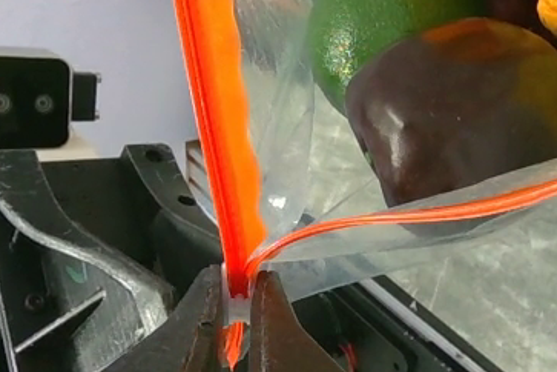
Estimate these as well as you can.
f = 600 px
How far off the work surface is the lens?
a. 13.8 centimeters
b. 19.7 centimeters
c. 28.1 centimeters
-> c.
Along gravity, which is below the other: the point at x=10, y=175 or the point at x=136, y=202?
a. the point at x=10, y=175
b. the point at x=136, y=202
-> b.
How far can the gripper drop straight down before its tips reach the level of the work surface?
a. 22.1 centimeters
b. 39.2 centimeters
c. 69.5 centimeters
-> a.
